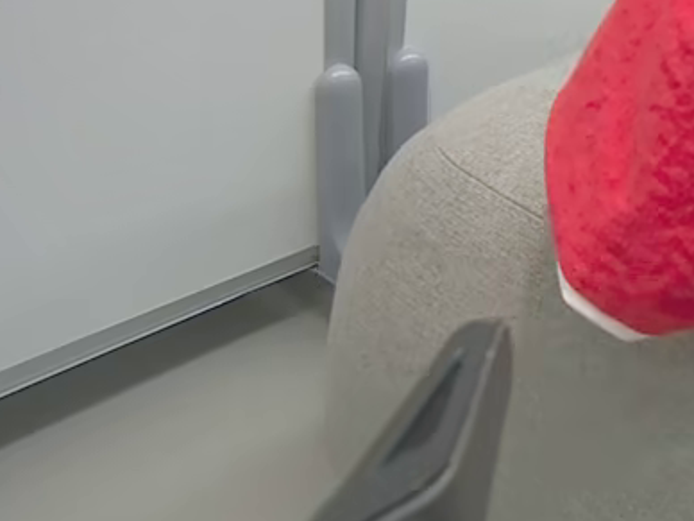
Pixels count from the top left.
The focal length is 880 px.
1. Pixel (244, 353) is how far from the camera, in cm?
Approx. 78.7 cm.
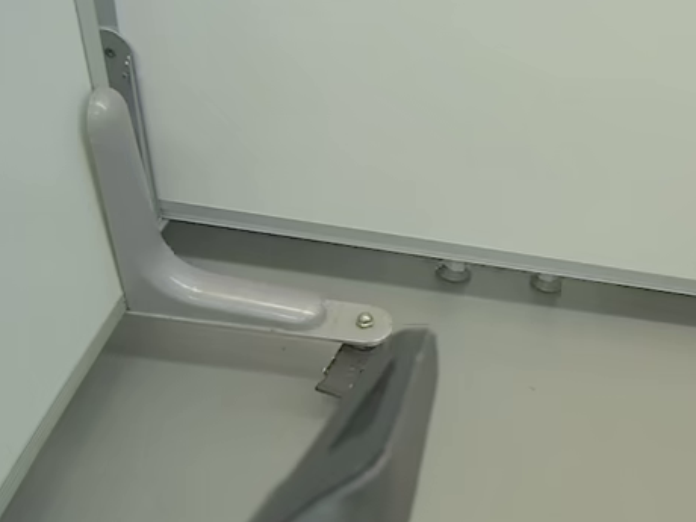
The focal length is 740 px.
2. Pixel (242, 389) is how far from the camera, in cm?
Approx. 68.4 cm.
